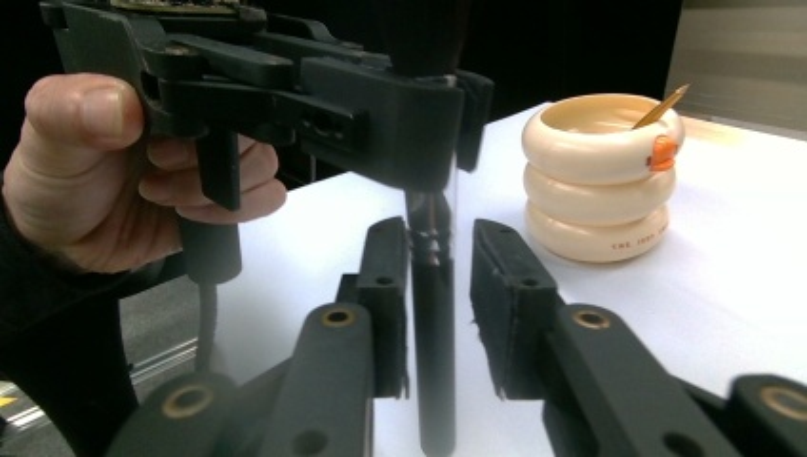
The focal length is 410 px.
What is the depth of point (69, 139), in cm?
12.6
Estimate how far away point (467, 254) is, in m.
0.344
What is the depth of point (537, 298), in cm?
7.2
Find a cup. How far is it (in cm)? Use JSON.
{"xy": [600, 162], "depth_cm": 25.6}
